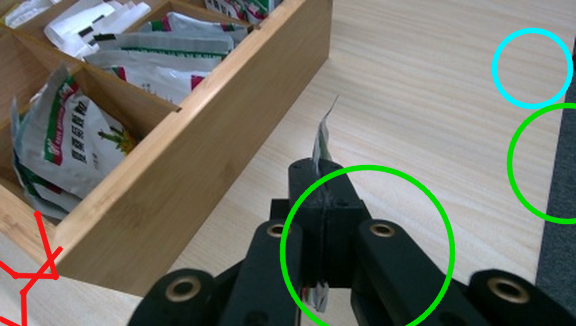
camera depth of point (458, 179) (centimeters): 19.4
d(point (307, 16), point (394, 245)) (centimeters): 17.4
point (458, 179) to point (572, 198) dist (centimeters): 94.6
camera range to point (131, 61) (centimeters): 16.5
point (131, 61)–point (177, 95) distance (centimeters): 3.1
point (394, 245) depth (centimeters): 6.5
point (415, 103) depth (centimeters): 23.0
